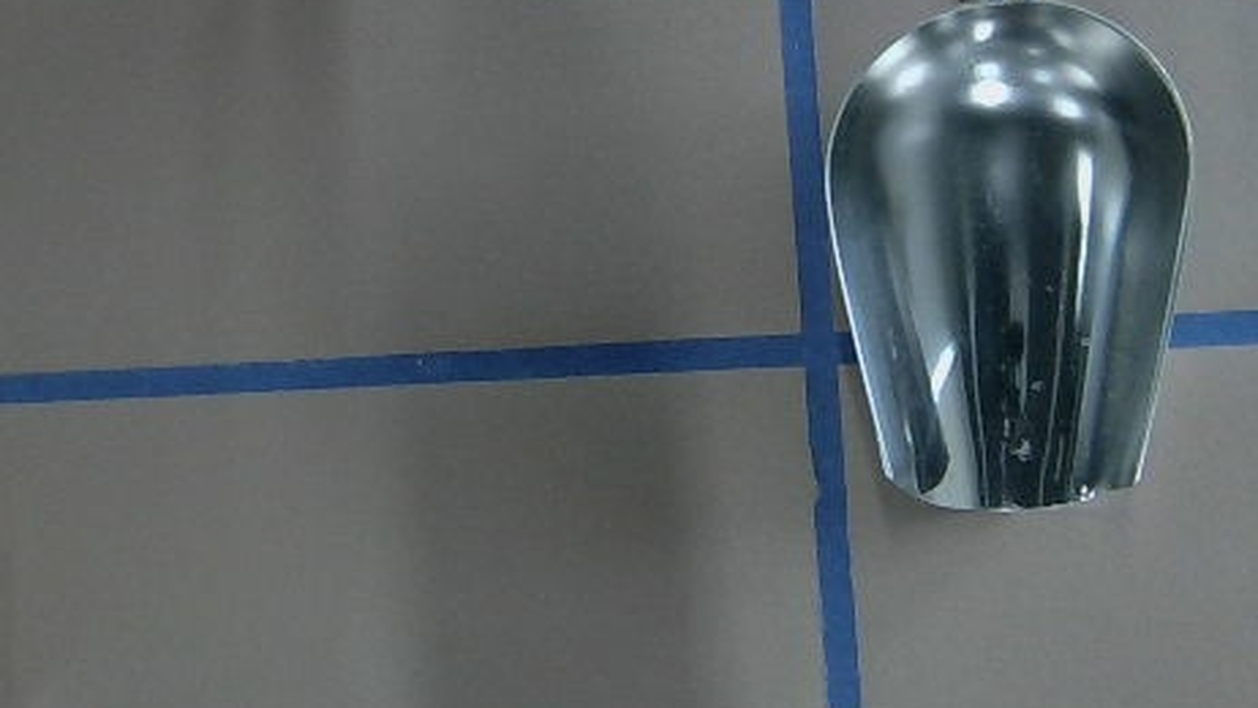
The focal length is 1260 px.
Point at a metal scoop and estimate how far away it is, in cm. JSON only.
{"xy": [1011, 145], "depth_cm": 35.3}
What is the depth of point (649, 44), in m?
0.408
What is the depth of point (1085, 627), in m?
0.368
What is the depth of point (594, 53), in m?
0.410
